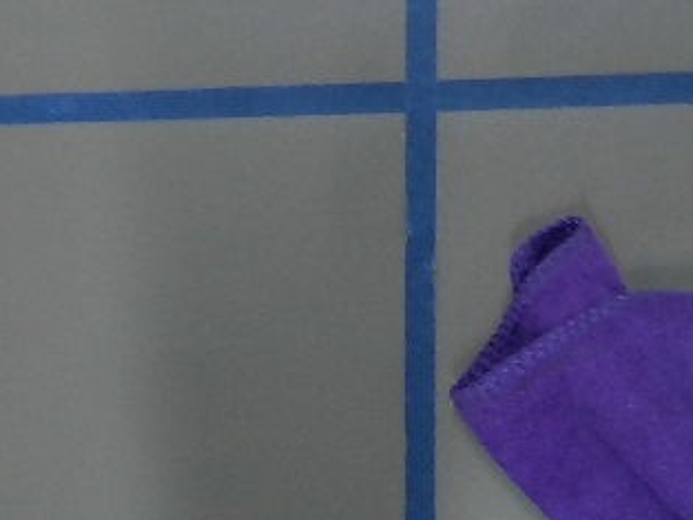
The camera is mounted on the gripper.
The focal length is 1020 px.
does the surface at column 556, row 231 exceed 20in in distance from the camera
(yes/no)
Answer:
no
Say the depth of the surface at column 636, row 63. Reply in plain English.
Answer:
Roughly 12.2in.
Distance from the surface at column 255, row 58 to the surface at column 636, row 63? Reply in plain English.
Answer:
approx 4.8in
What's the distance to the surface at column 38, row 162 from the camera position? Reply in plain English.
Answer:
Depth: 13.9in.
